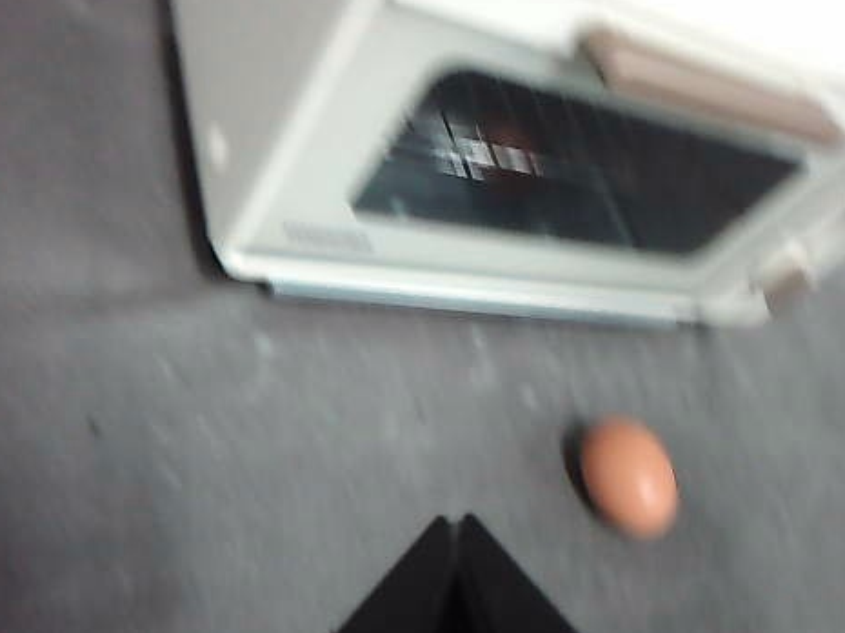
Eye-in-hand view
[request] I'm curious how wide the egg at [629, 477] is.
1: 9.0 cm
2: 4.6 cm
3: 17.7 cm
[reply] 2
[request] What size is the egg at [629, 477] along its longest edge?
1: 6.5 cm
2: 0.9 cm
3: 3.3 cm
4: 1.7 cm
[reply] 1
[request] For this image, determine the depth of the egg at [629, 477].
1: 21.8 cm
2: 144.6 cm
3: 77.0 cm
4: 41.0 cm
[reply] 4
